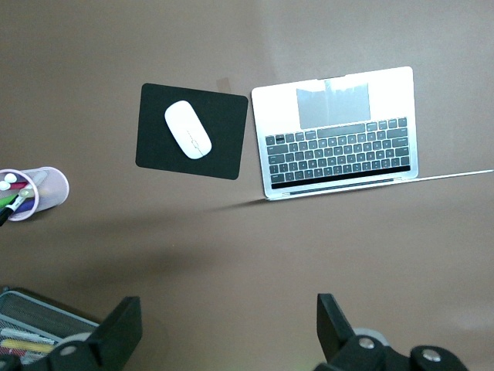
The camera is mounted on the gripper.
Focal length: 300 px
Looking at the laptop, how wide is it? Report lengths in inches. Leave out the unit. 11.8
